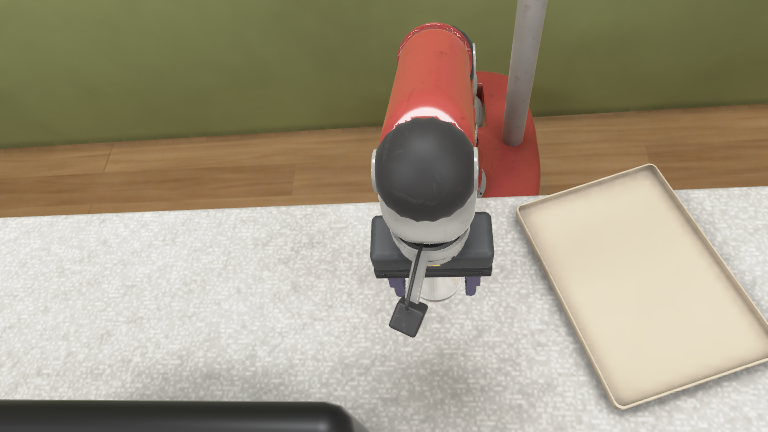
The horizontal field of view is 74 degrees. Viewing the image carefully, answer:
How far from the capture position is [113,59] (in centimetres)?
164.6

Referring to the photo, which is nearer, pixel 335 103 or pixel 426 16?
pixel 426 16

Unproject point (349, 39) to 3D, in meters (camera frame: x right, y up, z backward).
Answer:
(-0.104, 0.533, -1.550)

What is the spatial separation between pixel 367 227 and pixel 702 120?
4.895 ft

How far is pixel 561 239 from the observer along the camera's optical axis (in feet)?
2.422

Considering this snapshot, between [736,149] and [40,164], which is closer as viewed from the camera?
[736,149]

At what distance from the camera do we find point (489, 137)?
1.250m

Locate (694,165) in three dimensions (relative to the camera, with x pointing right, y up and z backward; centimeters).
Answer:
(100.2, 16.3, -165.6)

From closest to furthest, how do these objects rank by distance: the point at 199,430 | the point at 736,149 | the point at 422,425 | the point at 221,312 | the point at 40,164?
the point at 199,430
the point at 422,425
the point at 221,312
the point at 736,149
the point at 40,164

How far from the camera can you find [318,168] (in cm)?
183.7

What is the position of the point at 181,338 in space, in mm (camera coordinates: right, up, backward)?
(-292, -177, -740)

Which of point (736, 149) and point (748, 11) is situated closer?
point (748, 11)

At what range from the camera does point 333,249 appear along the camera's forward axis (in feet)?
2.564

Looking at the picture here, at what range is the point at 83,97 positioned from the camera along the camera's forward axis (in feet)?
5.924

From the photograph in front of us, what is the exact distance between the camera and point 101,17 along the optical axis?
1.504 meters

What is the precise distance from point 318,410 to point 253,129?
1.616 m

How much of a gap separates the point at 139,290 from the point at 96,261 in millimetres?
102

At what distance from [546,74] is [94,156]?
1.702 meters

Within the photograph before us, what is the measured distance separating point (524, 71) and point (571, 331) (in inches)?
21.88

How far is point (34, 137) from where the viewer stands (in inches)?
79.29

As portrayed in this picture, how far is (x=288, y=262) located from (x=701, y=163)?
58.34 inches

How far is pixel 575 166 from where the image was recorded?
67.30 inches

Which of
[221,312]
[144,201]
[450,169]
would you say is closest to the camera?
[450,169]
